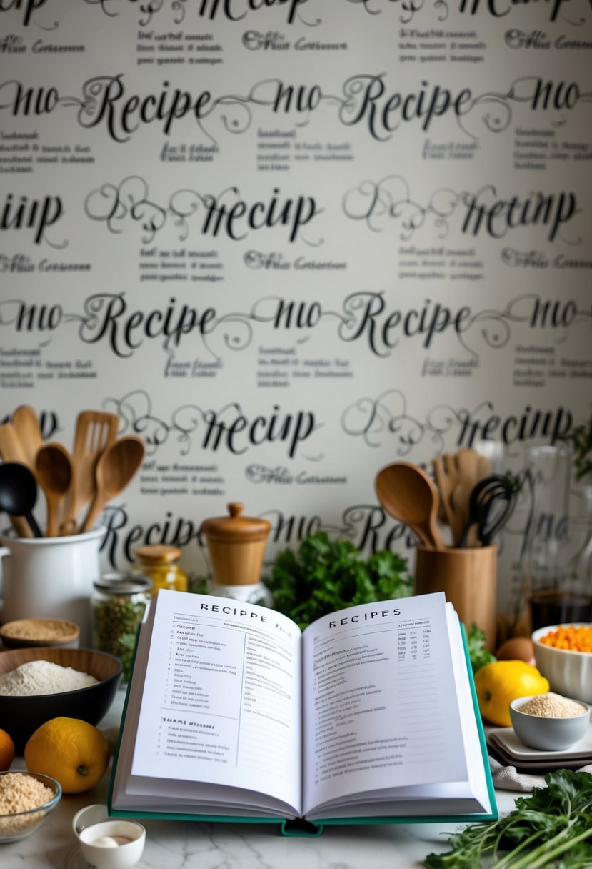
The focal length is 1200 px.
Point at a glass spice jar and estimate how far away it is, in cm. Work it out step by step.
Location: (119, 614)
Edges: (122, 680), (123, 574)
Size in pixels = √((123 - 122)² + (680 - 574)²) = 106 px
Actual size ≈ 11.9 cm
Depth = focal length × actual size / size in pixels = 1200 × 11.9 / 106 = 134.7 cm
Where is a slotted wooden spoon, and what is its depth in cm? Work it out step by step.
Location: (87, 461)
Edges: (67, 534), (101, 410)
Size in pixels = √((101 - 67)² + (534 - 410)²) = 129 px
Actual size ≈ 15.2 cm
Depth = focal length × actual size / size in pixels = 1200 × 15.2 / 129 = 141.4 cm
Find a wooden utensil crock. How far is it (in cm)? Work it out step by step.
Location: (463, 583)
Edges: (423, 547), (495, 627)
Size in pixels = √((495 - 423)² + (627 - 547)²) = 108 px
Actual size ≈ 12.5 cm
Depth = focal length × actual size / size in pixels = 1200 × 12.5 / 108 = 138.9 cm
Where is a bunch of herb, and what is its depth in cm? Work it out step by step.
Location: (333, 578)
Edges: (266, 583), (407, 572)
Size in pixels = √((407 - 266)² + (583 - 572)²) = 141 px
Actual size ≈ 16.3 cm
Depth = focal length × actual size / size in pixels = 1200 × 16.3 / 141 = 138.7 cm
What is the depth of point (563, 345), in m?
1.509
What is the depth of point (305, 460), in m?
1.512
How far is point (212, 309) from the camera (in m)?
1.494
